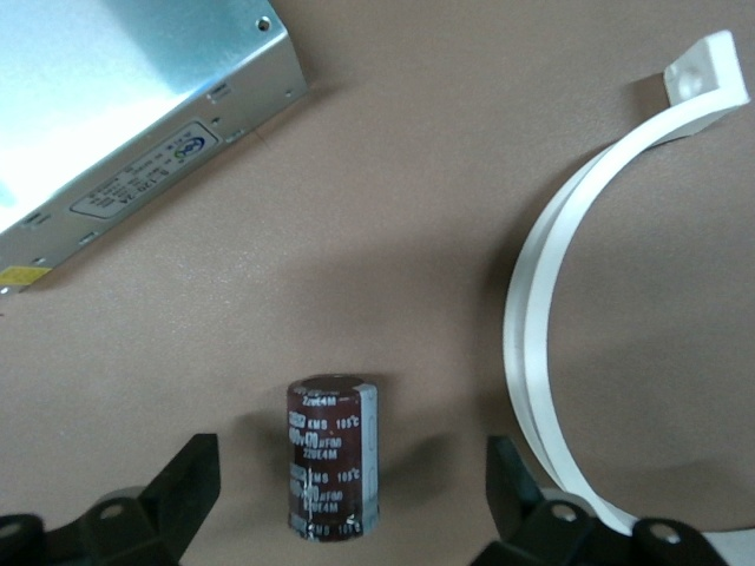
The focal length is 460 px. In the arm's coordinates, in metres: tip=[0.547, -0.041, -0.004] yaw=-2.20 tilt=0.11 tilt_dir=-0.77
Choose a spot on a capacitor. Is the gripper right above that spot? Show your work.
Capacitor: at (333, 454)
Where the gripper would land: (352, 460)
Offset right in the image ≈ -0.004 m
Offset up in the image ≈ 0.011 m
Image right, in the arm's axes = (cos(yaw), sin(yaw)) = (cos(-2.20), sin(-2.20)) = (-0.589, -0.808)
Image up, in the arm's axes = (-sin(yaw), cos(yaw)) = (0.808, -0.589)
Move = offset right × image right + offset up × image up = -0.004 × (-0.589, -0.808) + 0.011 × (0.808, -0.589) = (0.011, -0.003) m
Goal = tip + move = (0.547, -0.041) + (0.011, -0.003) = (0.558, -0.044) m
Distance to move = √(0.011² + (-0.003)²) = 0.011 m
Lined up (within 0.02 m)? 0.011 < 0.02, so yes
